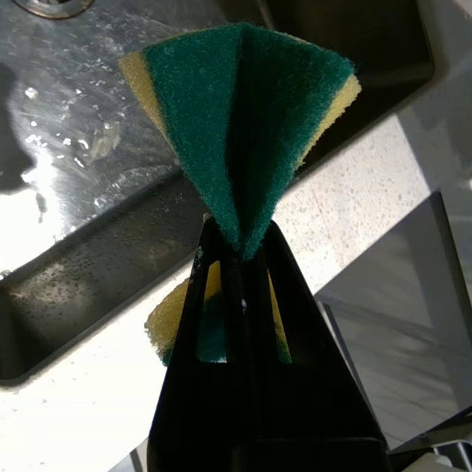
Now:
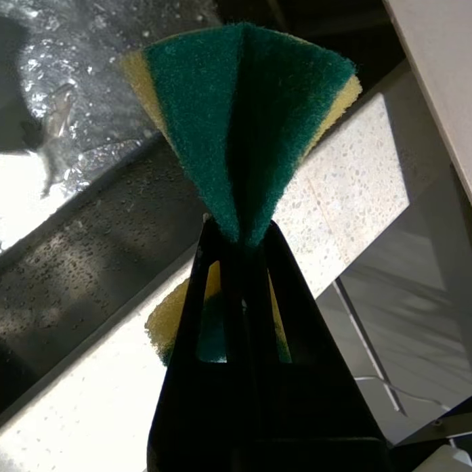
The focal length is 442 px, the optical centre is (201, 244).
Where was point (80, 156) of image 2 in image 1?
[120, 174]
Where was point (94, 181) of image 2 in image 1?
[129, 196]
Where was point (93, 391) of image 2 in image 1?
[133, 338]
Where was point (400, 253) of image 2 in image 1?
[391, 292]
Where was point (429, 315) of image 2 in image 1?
[419, 355]
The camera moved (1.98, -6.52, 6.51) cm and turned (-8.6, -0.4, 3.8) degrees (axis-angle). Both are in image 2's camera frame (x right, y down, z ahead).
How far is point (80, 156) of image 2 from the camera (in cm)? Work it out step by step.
In image 1: (120, 174)
Lens distortion: small
Without the rotation = (120, 174) rotated by (8.6, 0.4, -3.8) degrees = (114, 110)
Disparity in y = 110 - 156 = -46 px
Pixels from centre = 110 - 244 = -134 px
Depth = (focal length × move down - pixels from centre × move ahead) / disparity = (442 × (-6.52) - (-134) × 6.51) / (-46) = (-2881.84 - (-872.34)) / (-46) = -2009.5 / (-46) = 43.7 cm
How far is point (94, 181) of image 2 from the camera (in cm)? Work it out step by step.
In image 1: (129, 196)
Lens distortion: small
Without the rotation = (129, 196) rotated by (8.6, 0.4, -3.8) degrees = (125, 132)
Disparity in y = 132 - 181 = -49 px
Pixels from centre = 132 - 244 = -112 px
Depth = (focal length × move down - pixels from centre × move ahead) / disparity = (442 × (-6.52) - (-112) × 6.51) / (-49) = (-2881.84 - (-729.12)) / (-49) = -2152.72 / (-49) = 43.9 cm
